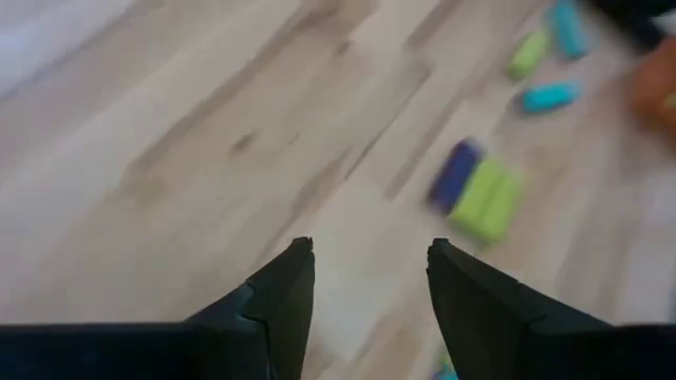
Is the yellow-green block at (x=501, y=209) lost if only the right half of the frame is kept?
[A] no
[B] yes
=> A
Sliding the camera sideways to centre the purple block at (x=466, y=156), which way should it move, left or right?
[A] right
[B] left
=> A
